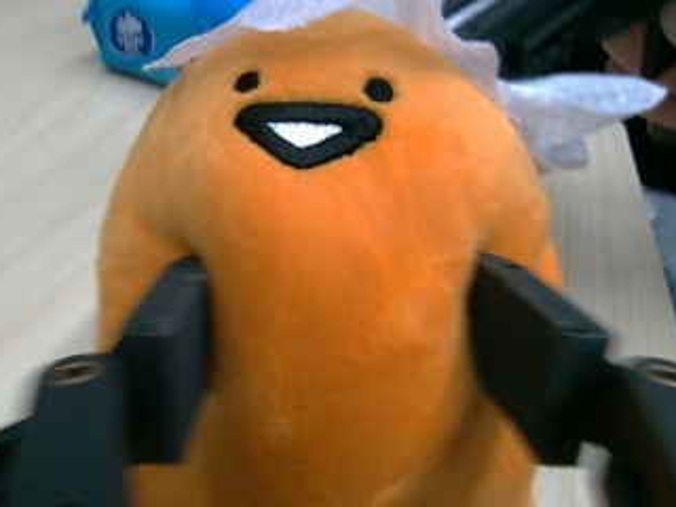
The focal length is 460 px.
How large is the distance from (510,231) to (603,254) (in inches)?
7.66

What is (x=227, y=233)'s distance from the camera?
0.261ft

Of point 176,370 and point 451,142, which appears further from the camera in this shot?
point 451,142

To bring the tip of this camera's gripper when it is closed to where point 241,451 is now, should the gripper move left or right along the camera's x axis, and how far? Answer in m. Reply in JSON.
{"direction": "left", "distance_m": 0.018}

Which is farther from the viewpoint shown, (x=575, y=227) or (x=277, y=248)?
(x=575, y=227)

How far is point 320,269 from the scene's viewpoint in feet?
0.257

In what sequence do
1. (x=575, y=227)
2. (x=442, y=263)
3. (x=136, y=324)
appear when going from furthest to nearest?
(x=575, y=227)
(x=442, y=263)
(x=136, y=324)

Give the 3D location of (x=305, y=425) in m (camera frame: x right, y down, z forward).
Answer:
(-0.006, 0.030, 0.081)

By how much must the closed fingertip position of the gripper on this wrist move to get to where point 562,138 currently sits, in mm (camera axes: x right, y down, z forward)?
(55, -35, 5)

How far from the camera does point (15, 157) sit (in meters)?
0.225

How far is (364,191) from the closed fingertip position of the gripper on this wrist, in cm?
3.5

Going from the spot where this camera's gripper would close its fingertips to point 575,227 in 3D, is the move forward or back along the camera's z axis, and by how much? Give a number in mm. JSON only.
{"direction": "forward", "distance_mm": 157}

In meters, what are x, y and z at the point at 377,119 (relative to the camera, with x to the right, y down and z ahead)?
(0.007, -0.025, 0.086)

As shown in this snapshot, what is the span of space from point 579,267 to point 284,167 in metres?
0.212

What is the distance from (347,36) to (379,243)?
4.5 centimetres

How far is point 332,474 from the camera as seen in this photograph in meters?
0.082

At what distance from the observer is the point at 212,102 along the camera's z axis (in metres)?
0.087

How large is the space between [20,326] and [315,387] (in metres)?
0.140

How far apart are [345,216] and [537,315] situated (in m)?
0.034

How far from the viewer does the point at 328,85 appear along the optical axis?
8.8cm

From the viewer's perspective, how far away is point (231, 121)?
0.085 metres

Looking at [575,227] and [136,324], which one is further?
[575,227]

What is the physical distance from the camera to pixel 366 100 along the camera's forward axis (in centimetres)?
8.7

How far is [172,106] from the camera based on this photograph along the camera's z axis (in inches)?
3.57

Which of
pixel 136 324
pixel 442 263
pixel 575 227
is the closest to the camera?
pixel 136 324

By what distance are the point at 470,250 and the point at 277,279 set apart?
3.7cm

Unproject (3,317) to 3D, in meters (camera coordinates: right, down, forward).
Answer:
(-0.126, 0.024, 0.161)
